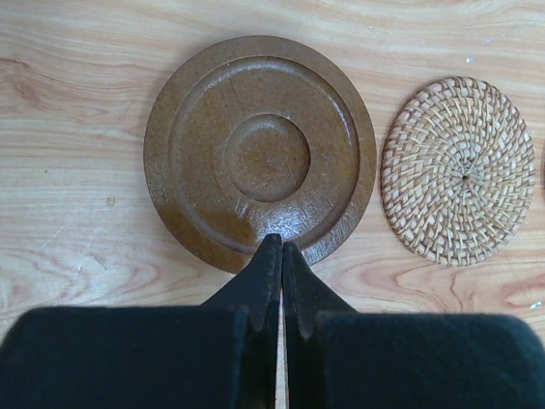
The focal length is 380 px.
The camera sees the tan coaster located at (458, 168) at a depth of 20.8 centimetres.
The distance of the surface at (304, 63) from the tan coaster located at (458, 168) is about 10.6 centimetres.
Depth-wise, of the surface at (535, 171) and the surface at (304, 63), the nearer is the surface at (304, 63).
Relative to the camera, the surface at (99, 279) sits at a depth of 16.6 centimetres.
